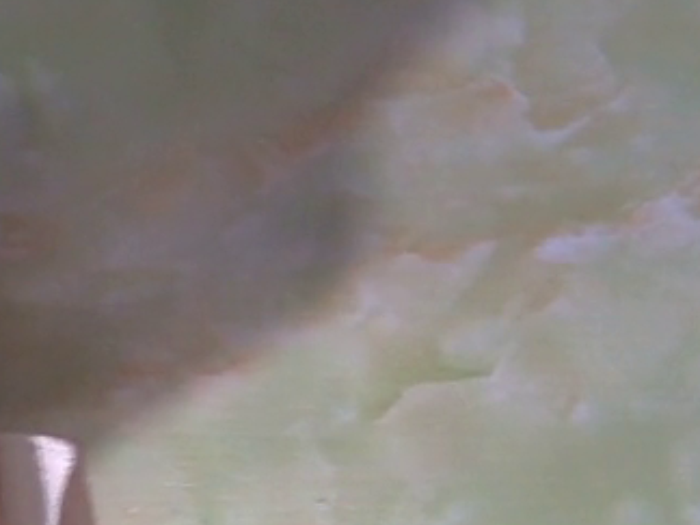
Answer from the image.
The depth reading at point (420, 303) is 7 inches.
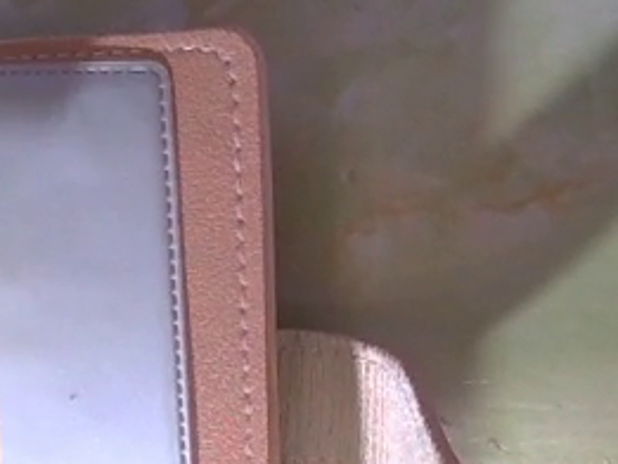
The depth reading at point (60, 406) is 5 inches.
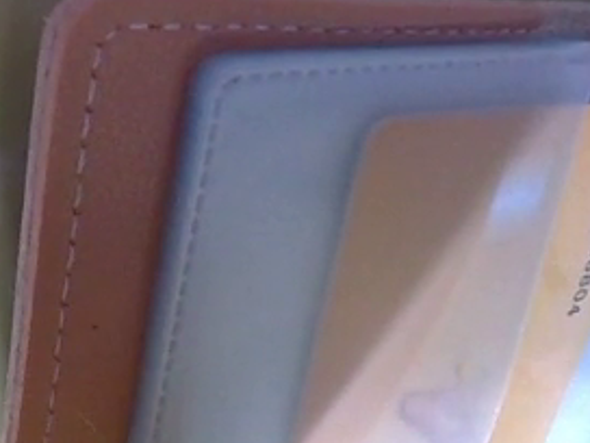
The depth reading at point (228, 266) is 3 inches.
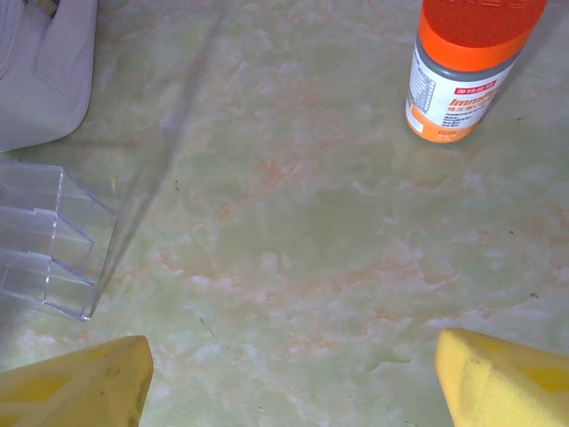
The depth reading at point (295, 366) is 10 inches.
